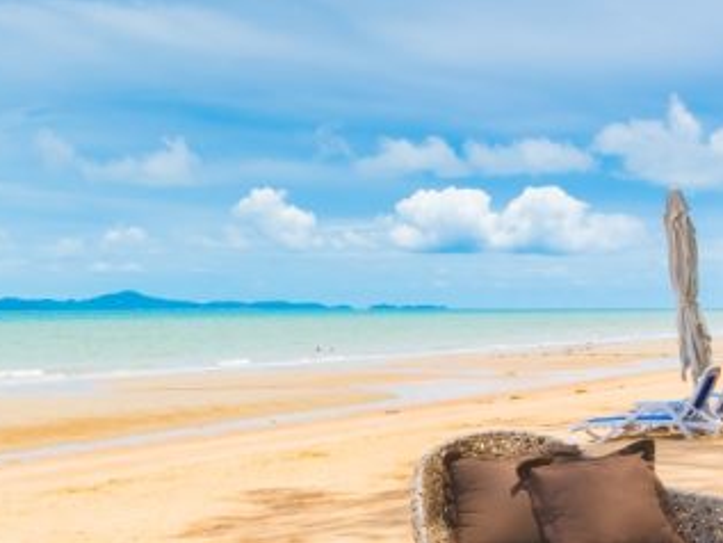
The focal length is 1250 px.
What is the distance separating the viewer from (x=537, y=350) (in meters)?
44.3

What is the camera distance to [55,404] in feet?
68.5

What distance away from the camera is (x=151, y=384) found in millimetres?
26543

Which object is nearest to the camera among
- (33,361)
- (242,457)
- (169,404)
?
(242,457)

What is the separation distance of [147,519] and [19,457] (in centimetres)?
562

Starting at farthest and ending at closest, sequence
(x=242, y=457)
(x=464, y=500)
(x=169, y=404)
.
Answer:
(x=169, y=404), (x=242, y=457), (x=464, y=500)

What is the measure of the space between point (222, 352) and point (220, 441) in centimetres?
3170

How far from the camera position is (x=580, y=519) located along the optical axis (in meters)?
4.19

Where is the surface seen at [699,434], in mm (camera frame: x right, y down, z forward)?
(3003, 1477, 11433)

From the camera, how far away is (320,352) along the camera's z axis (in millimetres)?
45446

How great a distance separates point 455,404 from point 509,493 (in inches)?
619

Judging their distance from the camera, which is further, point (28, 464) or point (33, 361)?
point (33, 361)

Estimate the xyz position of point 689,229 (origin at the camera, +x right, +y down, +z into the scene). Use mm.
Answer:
(3486, -425, 13837)

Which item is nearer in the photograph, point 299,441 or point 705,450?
point 705,450

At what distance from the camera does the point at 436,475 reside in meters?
4.41

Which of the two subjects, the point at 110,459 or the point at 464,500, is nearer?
the point at 464,500

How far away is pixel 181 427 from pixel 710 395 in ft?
25.3

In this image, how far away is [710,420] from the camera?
11589 millimetres

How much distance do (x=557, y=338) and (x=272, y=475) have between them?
4977cm

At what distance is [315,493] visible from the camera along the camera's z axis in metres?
9.37

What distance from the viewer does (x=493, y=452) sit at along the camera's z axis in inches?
182

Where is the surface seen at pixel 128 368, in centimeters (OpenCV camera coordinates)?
(-642, 267, 3387)

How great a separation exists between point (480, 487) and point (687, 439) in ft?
24.3
